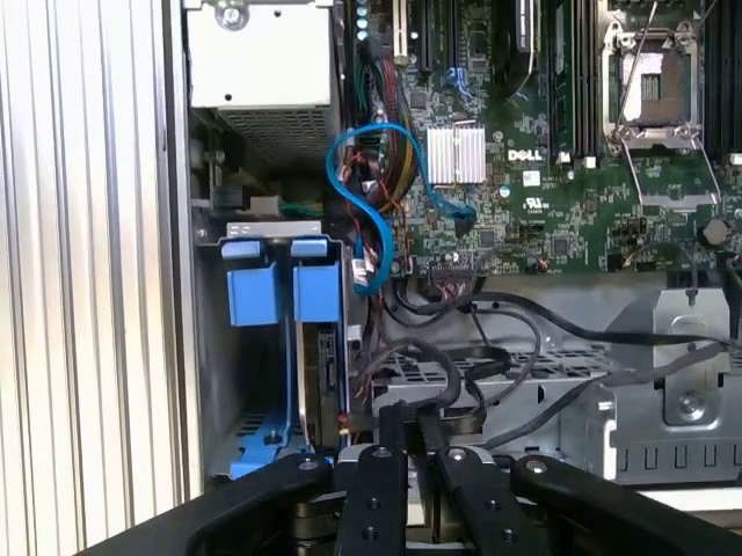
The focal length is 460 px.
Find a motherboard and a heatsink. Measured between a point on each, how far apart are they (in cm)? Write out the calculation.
Motherboard: at (558, 220), depth: about 35.8 cm
Heatsink: at (457, 155), depth: about 34.3 cm
Offset across the image: about 9.4 cm
Depth offset = 35.8 - 34.3 = 1.5 cm
Total distance = sqrt(offset across the image^2 + depth offset^2) = sqrt(9.4^2 + 1.5^2) = 9.5 cm
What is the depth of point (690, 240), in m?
0.36
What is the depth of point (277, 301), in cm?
22.0
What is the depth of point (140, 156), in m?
0.36
